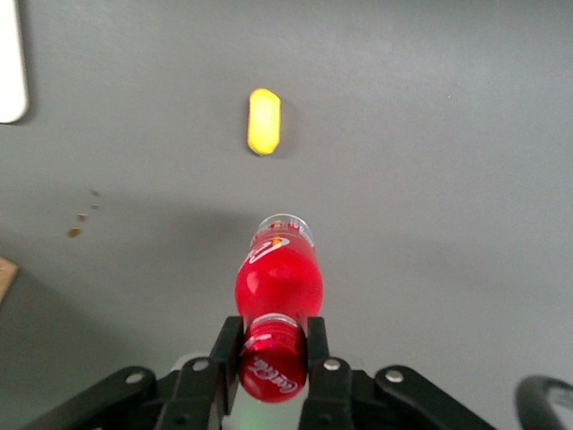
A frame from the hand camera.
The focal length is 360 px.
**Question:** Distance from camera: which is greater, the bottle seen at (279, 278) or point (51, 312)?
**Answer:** Point (51, 312).

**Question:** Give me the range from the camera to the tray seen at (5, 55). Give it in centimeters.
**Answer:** 46.9 cm.

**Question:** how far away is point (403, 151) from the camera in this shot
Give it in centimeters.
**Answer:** 50.1 cm.

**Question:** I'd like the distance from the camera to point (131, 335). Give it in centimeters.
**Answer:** 58.2 cm.

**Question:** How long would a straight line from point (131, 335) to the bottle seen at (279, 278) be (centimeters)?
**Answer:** 50.1 cm.

